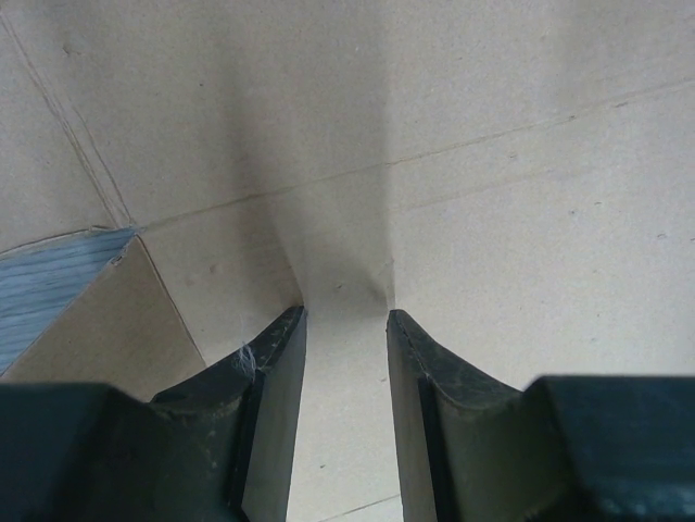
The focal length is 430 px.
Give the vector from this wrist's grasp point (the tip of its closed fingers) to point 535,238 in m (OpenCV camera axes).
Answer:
(0.070, -0.026, 0.004)

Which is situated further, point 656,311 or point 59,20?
point 656,311

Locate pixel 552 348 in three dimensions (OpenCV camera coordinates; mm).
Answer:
(91, 38, 189)

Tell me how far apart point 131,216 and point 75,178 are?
0.02 metres

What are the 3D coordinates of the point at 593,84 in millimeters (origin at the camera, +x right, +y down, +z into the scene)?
(74, -54, 127)

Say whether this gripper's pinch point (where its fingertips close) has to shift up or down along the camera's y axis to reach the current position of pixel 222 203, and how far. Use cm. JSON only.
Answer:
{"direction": "up", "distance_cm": 3.4}

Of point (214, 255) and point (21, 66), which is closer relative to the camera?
point (21, 66)

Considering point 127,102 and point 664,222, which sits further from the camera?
point 664,222

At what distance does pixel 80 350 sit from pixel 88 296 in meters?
0.01

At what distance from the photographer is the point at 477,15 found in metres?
0.11

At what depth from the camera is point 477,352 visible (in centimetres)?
17.9

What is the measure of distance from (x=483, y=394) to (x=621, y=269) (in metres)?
0.13

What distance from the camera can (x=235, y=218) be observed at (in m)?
0.12

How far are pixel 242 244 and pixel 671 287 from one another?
0.18m

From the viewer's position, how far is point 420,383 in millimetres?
83

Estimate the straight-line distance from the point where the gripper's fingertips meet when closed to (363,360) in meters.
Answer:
0.03

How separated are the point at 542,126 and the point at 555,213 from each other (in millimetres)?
34

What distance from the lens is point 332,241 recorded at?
0.441 ft

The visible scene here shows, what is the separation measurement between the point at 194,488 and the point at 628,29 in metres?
0.15

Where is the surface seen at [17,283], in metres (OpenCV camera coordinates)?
(-0.093, 0.006, 0.118)

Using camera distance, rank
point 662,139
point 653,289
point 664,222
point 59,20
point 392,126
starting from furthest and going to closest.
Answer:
point 653,289 → point 664,222 → point 662,139 → point 392,126 → point 59,20

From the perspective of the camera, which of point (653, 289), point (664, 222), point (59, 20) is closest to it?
point (59, 20)

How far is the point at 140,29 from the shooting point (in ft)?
0.31

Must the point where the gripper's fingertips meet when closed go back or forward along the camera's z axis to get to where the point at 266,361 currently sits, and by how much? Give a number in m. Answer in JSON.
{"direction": "back", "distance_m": 0.055}

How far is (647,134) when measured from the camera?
0.461ft

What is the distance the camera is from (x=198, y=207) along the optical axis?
0.12 meters

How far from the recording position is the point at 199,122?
10.7 centimetres
